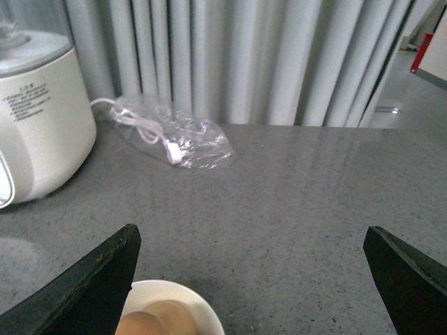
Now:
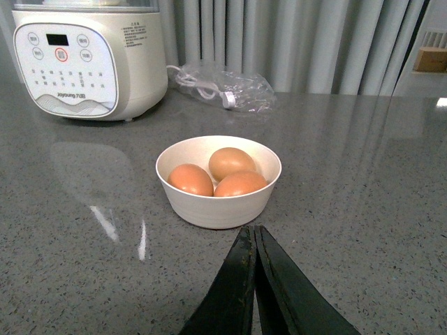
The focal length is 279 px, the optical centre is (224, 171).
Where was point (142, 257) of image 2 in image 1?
out of view
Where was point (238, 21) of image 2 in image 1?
[184, 47]
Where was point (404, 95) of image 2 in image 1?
[368, 126]
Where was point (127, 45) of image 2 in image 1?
[17, 118]
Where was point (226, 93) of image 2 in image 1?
[171, 146]
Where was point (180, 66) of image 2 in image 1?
[115, 99]
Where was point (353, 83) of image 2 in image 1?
[318, 113]
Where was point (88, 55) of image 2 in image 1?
out of view
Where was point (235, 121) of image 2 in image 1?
[181, 188]
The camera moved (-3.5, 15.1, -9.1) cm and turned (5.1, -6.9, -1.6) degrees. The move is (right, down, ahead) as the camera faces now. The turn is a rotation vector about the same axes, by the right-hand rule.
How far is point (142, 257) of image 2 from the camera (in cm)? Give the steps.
Match in image 1: out of view, so can't triangulate
Depth ≈ 22.5 cm
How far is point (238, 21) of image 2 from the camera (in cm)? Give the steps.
Match in image 1: (184, 47)
Lens distortion: small
Corrected for the turn = (184, 47) rotated by (-5.1, 6.9, 1.6) degrees = (222, 76)
Shift in y = 76 - 21 = 55 px
Pixels from centre = 76 - 171 = -95 px
Depth = (focal length · move down - pixels from centre · move ahead) / shift = (279 · 15.1 - (-95) · (-9.1)) / 55 = (4212.9 - 864.5) / 55 = 3348.4 / 55 = 60.9 cm
